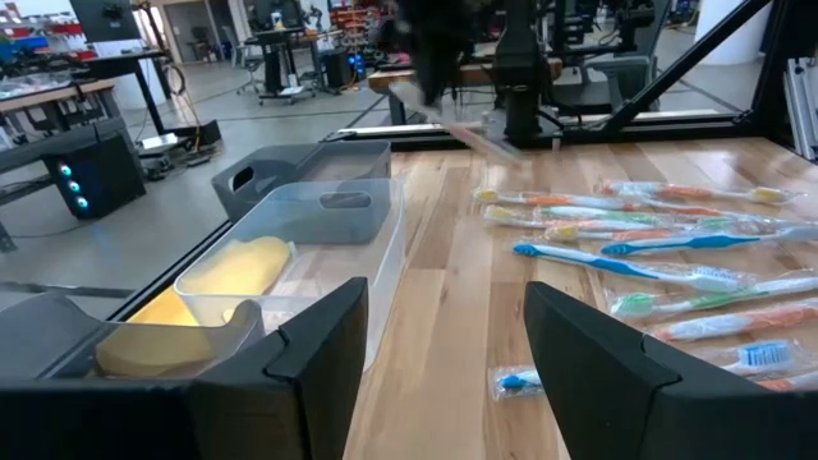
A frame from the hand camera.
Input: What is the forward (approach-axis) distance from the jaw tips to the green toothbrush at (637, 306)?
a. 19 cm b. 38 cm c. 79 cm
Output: a. 19 cm
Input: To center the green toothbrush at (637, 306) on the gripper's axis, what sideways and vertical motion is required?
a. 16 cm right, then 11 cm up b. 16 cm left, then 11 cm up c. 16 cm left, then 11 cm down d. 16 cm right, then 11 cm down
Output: d. 16 cm right, then 11 cm down
